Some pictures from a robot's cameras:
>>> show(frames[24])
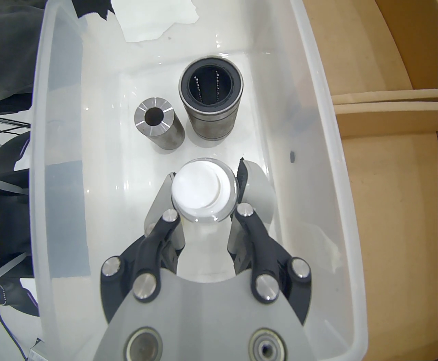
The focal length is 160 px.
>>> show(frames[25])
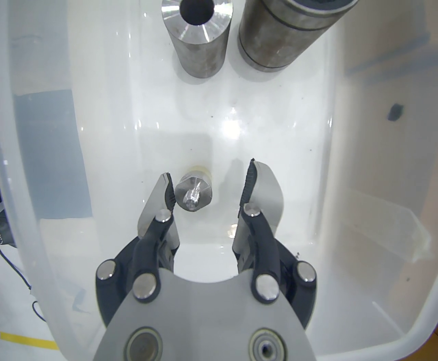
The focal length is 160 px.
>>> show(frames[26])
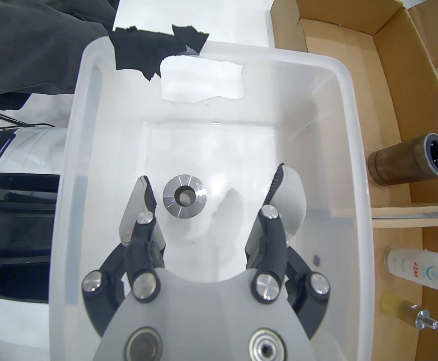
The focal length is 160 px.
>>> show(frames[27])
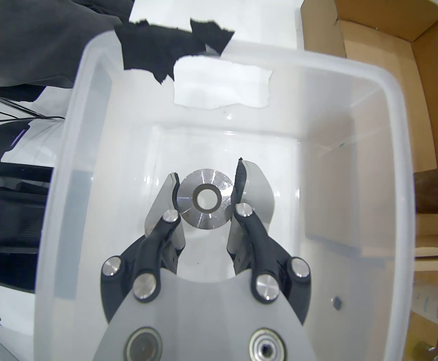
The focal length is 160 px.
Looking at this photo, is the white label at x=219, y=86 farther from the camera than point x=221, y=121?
no
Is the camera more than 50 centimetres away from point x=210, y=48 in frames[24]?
no
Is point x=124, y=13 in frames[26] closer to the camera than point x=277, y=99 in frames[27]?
no
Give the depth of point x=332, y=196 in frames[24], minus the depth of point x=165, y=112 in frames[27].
-7.3 centimetres
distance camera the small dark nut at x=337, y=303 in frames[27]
around 11.5 centimetres
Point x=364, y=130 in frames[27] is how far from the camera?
around 11.2 centimetres
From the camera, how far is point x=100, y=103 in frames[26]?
around 12.5 centimetres
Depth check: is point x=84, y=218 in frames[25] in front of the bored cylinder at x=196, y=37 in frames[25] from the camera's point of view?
no
